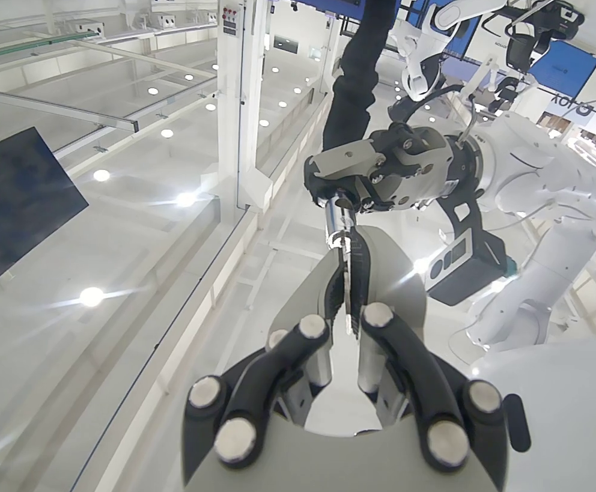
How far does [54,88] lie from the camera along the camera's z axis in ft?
16.221

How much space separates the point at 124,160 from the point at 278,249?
347.9 centimetres

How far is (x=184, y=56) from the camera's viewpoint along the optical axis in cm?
699.7

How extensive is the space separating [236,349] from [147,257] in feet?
7.210

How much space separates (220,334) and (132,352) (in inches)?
51.11

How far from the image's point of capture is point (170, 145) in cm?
631.2

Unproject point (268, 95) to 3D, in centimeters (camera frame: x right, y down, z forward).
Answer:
(-68.4, -376.3, 725.5)

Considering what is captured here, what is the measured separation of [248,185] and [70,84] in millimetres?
3541

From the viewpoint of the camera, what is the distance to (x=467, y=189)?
0.810ft

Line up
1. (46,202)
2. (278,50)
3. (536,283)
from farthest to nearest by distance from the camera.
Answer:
(278,50), (46,202), (536,283)

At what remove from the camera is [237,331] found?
461.0 cm

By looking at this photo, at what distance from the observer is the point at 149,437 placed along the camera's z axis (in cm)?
405.4

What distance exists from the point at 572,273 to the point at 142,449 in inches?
202.59

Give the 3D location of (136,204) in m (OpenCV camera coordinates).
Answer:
(-2.857, -0.738, 5.412)

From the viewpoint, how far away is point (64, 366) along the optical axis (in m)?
4.137

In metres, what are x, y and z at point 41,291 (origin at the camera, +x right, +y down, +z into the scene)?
(-3.600, 0.635, 4.238)

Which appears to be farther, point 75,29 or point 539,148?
point 75,29

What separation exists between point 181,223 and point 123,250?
3.319 ft

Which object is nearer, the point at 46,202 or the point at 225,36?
the point at 46,202

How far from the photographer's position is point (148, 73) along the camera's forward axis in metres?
6.509

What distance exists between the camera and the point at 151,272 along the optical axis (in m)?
4.995

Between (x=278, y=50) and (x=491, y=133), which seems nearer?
(x=491, y=133)

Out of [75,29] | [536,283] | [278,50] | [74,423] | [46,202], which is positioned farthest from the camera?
[278,50]
